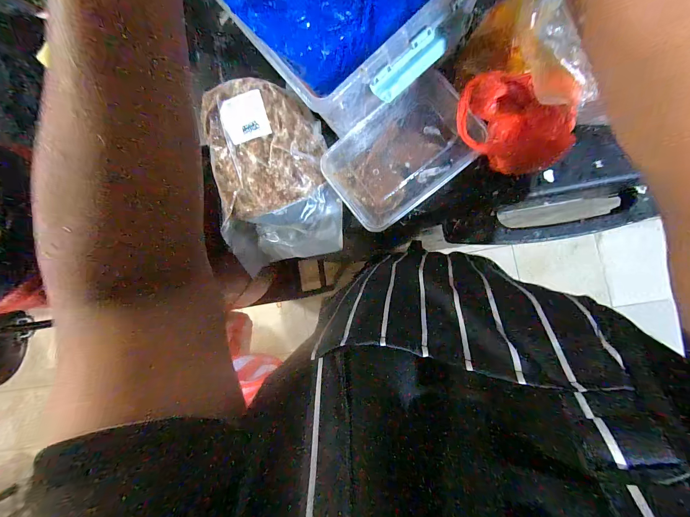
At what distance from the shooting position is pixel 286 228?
15.73 inches

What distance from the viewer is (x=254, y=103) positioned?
34.1cm

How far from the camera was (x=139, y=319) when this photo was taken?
0.630 ft

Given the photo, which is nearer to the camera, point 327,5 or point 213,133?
point 327,5

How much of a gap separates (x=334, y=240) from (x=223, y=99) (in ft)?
0.708

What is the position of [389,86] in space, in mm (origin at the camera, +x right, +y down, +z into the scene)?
(42, -162, 275)

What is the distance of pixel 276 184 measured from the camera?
366mm

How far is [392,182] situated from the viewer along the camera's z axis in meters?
0.373

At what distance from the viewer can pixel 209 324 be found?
0.803ft

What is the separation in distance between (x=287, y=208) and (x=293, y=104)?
124mm

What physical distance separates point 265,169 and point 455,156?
0.730 ft

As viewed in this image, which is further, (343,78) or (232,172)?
(232,172)

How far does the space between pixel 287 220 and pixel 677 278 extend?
36.7 centimetres

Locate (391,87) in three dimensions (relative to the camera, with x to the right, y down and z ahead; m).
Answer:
(0.044, -0.163, 0.277)

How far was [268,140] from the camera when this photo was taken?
1.147ft

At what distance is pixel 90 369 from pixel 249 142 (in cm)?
27.7

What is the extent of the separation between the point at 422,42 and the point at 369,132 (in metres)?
0.115

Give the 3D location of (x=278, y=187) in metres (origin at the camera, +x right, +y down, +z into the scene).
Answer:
(-0.084, -0.090, 0.368)

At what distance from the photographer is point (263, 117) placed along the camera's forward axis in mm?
342

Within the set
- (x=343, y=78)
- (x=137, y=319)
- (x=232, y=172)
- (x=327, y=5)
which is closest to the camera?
(x=137, y=319)

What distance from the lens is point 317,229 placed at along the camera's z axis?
40.2 centimetres

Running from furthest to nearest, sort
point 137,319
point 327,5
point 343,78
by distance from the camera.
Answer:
point 343,78, point 327,5, point 137,319
